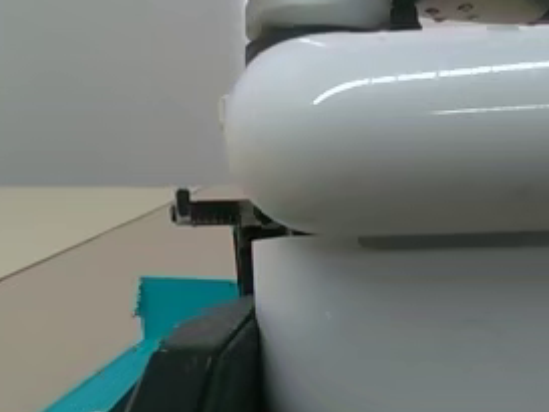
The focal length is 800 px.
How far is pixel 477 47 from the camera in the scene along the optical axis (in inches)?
2.96

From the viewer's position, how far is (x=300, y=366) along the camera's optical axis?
0.284 feet

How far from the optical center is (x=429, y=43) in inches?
3.06

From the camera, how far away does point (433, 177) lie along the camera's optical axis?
76 millimetres

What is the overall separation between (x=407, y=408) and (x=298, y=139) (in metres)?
0.03

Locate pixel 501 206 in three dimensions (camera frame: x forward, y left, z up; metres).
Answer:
(0.076, -0.022, 0.000)

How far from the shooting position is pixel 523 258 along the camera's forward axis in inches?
3.21

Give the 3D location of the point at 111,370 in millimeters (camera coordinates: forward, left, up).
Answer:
(344, 68, -71)

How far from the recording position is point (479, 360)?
0.268ft

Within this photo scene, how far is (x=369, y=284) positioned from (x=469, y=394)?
0.02 metres

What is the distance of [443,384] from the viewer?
8.2 centimetres

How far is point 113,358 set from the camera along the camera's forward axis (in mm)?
369

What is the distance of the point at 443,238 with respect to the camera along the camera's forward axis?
0.274 ft

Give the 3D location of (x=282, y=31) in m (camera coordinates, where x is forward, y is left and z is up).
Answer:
(0.250, -0.003, 0.053)
